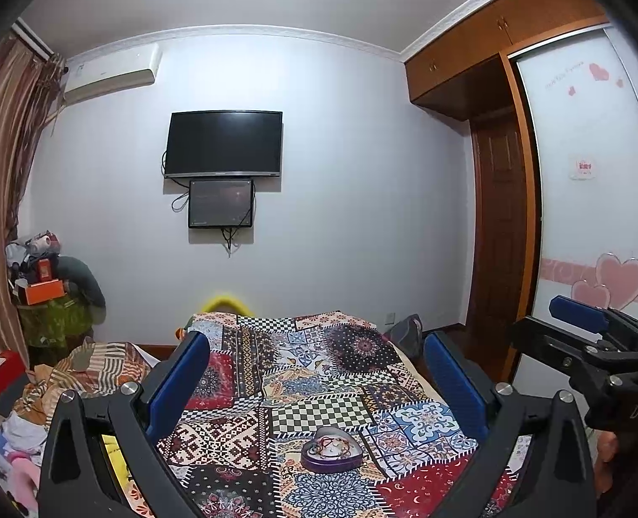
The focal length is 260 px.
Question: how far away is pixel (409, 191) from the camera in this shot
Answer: roughly 1.85 m

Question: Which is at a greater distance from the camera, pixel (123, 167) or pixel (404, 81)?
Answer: pixel (404, 81)

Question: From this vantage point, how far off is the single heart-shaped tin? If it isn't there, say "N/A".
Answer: roughly 0.35 m

